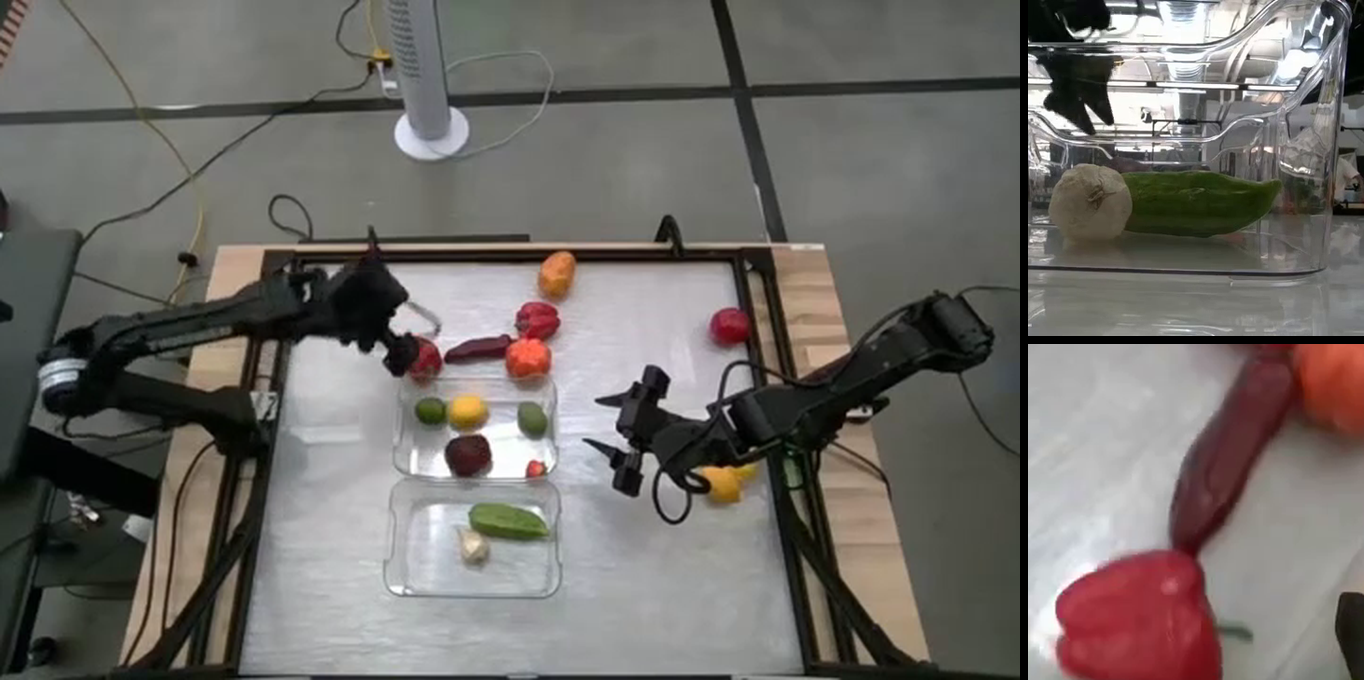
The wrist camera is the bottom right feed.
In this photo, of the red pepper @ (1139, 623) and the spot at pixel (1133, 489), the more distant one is the spot at pixel (1133, 489).
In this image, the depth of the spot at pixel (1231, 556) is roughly 27 centimetres.
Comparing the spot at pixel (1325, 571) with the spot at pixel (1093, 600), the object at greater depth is the spot at pixel (1325, 571).
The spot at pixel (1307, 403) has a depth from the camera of 28 centimetres.
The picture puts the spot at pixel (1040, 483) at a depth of 27 centimetres.
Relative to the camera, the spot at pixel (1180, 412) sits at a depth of 29 centimetres.
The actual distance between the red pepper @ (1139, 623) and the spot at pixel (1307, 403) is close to 16 centimetres.
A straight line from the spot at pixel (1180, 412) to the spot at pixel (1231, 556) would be 10 centimetres long.
